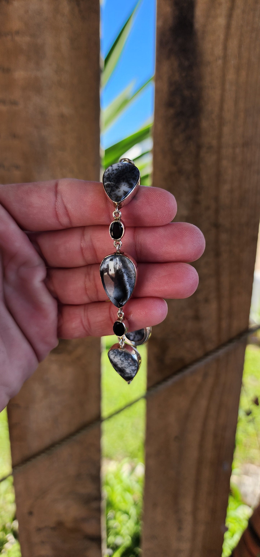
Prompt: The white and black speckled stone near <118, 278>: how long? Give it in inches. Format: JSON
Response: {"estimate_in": 1}

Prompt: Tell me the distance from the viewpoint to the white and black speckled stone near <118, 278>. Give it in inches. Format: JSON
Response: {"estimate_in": 7}

